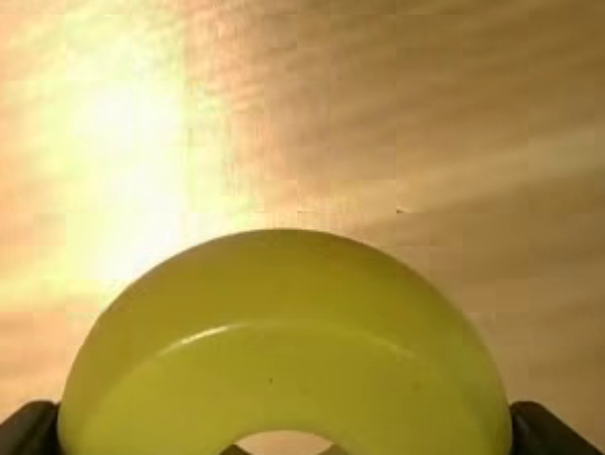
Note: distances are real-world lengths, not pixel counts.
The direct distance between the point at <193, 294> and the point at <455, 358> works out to 2.7 centimetres.
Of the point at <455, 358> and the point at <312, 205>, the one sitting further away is the point at <312, 205>.
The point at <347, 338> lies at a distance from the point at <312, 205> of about 12.9 centimetres.
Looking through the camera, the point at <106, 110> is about 19.4 centimetres away.
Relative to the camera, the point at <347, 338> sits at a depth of 7.7 centimetres.
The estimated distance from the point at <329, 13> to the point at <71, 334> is 11.1 centimetres.
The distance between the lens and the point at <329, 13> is 18.5 centimetres.
